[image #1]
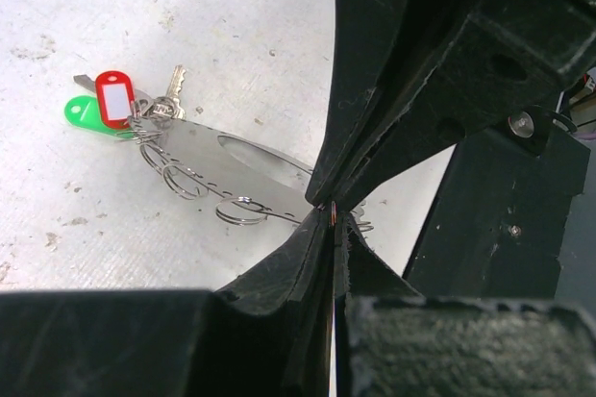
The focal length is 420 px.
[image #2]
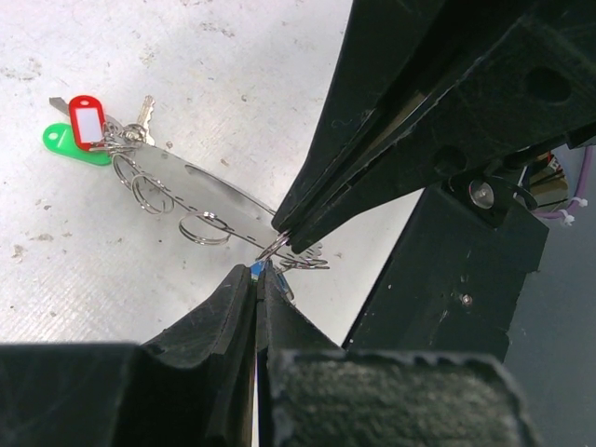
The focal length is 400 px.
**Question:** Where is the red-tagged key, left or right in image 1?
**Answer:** left

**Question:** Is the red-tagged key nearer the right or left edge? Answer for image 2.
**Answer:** left

